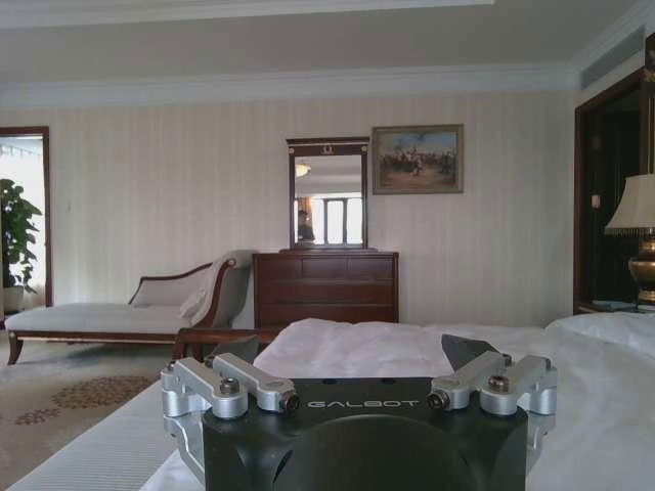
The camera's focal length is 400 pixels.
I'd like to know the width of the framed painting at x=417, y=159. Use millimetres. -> 797 millimetres
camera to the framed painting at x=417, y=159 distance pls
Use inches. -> 140.1 inches
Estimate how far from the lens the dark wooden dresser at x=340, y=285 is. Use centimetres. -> 316.7 centimetres
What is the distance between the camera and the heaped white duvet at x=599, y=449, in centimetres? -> 65.2 centimetres
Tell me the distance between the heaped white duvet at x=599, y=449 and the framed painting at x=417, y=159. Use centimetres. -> 313.8 centimetres
